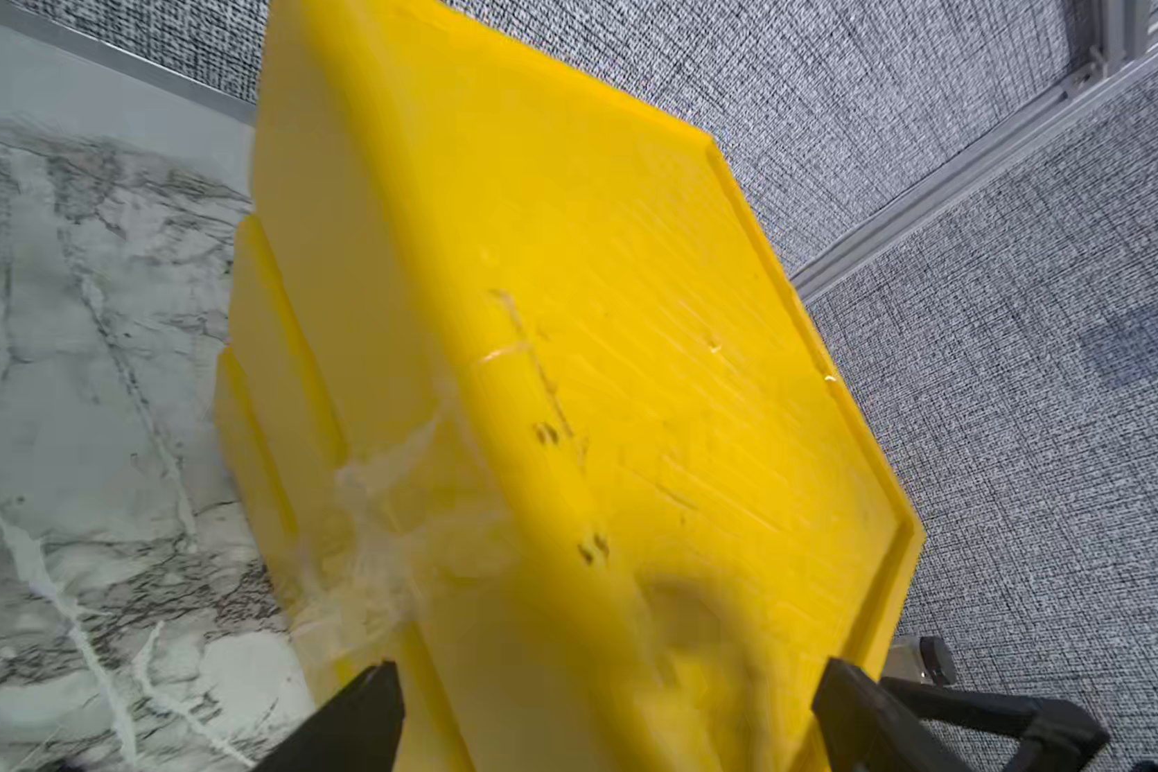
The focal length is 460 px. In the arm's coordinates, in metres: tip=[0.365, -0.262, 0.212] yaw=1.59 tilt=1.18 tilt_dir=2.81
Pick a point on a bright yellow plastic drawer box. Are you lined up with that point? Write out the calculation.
Bright yellow plastic drawer box: pixel (571, 323)
Going straight down, the gripper lands at: (604, 686)
Error right in the picture ≈ -0.026 m
Error up in the picture ≈ 0.064 m
Picture right, in the arm's axes = (cos(yaw), sin(yaw)) = (cos(1.59), sin(1.59)) = (-0.019, 1.000)
Picture up, in the arm's axes = (-sin(yaw), cos(yaw)) = (-1.000, -0.019)
Move = error right · picture right + error up · picture up = -0.026 · (-0.019, 1.000) + 0.064 · (-1.000, -0.019) = (-0.064, -0.027) m
New position = tip + move = (0.365, -0.262) + (-0.064, -0.027) = (0.301, -0.289) m
Length of the move = √((-0.064)² + (-0.027)²) = 0.069 m
Lined up (within 0.02 m)? 0.069 ≥ 0.02, so no
